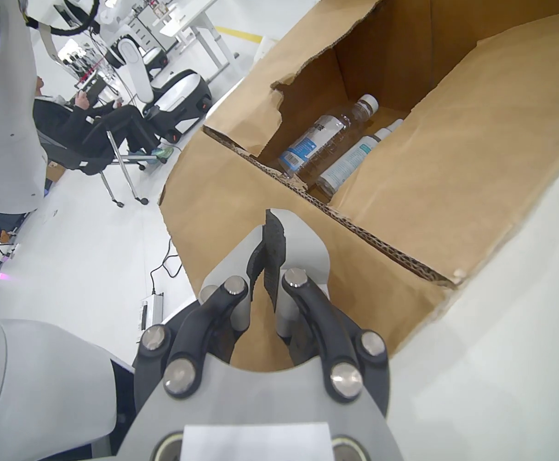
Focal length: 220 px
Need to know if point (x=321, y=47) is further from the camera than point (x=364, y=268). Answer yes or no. Yes.
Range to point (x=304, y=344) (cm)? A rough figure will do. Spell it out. Eight centimetres.
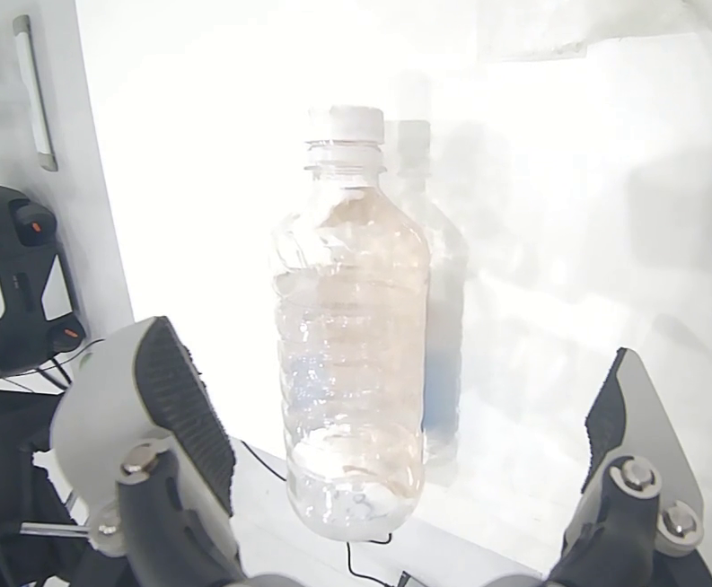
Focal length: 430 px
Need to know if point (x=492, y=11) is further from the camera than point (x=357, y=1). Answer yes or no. No.
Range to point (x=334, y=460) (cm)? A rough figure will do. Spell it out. Eighteen centimetres.
